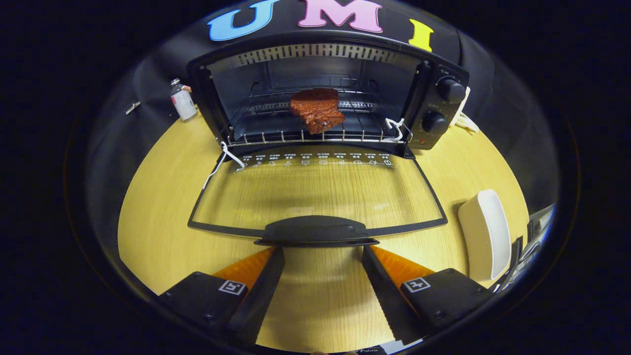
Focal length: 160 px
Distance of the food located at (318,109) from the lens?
0.157 m
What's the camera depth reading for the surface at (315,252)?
0.155 m
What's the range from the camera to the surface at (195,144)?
0.278 m
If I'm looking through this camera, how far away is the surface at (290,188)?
0.202 m
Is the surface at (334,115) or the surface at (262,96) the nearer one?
the surface at (334,115)
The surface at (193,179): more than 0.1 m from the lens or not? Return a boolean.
true
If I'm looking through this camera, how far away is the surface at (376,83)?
0.240 m
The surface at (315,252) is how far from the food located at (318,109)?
0.174 m
